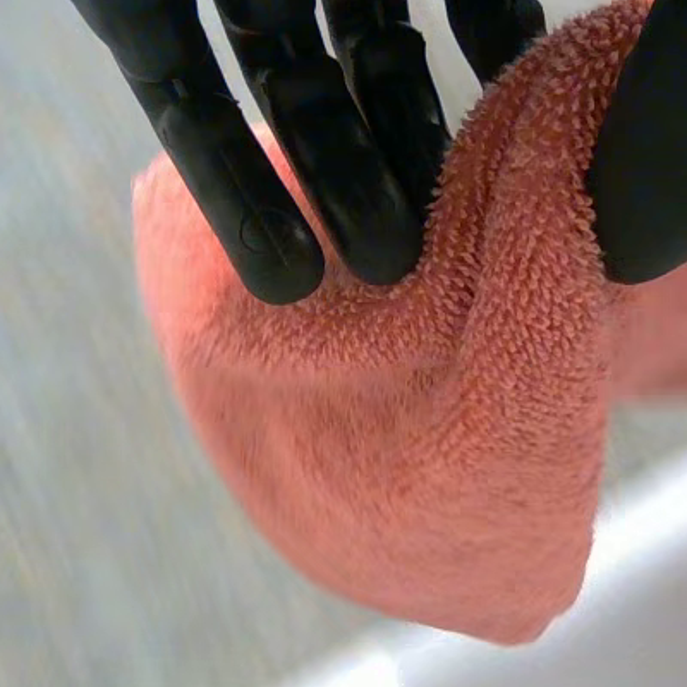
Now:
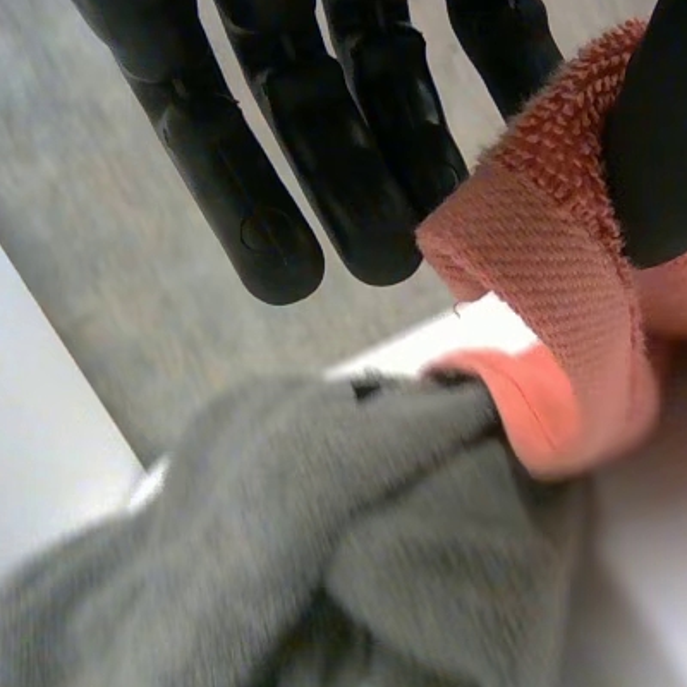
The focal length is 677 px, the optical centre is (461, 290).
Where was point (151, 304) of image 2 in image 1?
[38, 655]
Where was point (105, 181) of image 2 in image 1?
[3, 524]
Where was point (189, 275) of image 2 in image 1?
[83, 620]
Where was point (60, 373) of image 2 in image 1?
out of view
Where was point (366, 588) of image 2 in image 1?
out of view
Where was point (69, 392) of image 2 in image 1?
out of view
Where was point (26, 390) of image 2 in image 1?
out of view
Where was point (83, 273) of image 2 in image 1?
out of view
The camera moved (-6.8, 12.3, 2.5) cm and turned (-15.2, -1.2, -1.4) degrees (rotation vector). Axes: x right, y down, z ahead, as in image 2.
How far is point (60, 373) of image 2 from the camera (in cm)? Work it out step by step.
In image 1: out of view, so can't triangulate
Depth ~ 54.9 cm
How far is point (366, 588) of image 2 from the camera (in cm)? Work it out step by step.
In image 1: out of view, so can't triangulate
Depth ~ 22.2 cm
